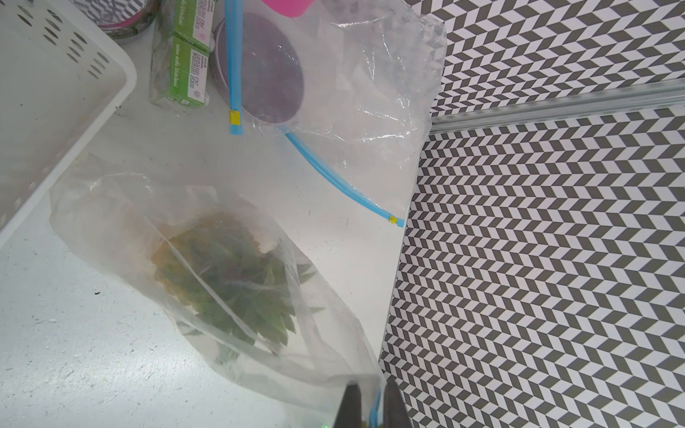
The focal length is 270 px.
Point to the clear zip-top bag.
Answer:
[117, 212]

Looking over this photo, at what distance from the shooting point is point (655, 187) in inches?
18.63

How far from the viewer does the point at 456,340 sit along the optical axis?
2.149 feet

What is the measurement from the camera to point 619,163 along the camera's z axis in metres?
0.514

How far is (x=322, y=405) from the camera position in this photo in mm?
99

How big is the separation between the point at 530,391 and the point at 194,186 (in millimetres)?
720

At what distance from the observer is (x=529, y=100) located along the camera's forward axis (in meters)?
0.621

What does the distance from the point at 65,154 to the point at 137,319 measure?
0.643 ft

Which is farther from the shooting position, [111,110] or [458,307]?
[458,307]

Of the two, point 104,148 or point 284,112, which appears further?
point 284,112

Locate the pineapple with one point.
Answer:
(217, 278)

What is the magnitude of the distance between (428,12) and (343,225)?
0.386m

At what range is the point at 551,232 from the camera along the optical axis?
567 millimetres

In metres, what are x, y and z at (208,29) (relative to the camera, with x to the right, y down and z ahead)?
(-0.133, -0.171, 0.288)

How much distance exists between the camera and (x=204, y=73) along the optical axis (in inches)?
11.39

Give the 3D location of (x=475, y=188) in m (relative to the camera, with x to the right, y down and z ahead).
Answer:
(0.347, -0.061, 0.696)

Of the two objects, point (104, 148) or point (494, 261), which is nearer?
point (104, 148)

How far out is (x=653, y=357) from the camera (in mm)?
427

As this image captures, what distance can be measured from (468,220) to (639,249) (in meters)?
0.313
